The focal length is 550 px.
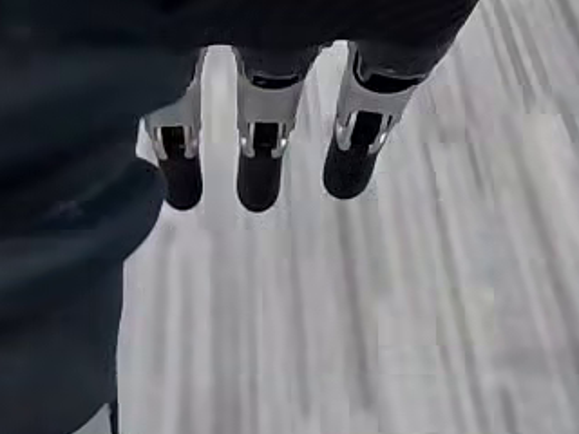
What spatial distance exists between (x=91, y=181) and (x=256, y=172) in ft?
0.492

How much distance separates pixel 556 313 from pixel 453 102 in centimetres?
30.6

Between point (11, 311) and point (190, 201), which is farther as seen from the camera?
point (190, 201)

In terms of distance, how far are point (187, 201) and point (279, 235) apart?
570mm

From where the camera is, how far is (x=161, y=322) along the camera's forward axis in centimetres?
75.7

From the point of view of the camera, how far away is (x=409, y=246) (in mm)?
665

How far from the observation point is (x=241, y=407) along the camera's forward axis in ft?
2.108

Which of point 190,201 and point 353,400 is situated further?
point 353,400

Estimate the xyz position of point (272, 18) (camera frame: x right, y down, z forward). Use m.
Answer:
(-0.002, -0.023, 0.066)

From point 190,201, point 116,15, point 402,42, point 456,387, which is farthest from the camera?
point 456,387

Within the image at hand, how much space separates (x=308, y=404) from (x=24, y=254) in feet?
1.953

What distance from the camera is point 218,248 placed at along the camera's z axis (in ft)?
2.548

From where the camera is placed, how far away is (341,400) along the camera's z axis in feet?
1.973

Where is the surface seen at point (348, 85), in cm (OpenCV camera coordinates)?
(1.3, -3.0, 13.1)

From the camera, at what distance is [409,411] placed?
0.572 m

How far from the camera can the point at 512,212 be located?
2.112 feet

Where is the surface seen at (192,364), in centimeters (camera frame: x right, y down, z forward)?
(-12.7, 19.4, 70.1)

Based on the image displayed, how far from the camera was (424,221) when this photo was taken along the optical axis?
67.5 centimetres

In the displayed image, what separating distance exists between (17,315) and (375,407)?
573 mm

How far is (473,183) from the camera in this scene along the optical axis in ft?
2.225

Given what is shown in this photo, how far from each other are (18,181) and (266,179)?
0.557ft

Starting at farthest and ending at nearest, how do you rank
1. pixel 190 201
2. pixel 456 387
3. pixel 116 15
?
pixel 456 387 → pixel 190 201 → pixel 116 15

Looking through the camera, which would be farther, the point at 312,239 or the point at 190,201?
the point at 312,239
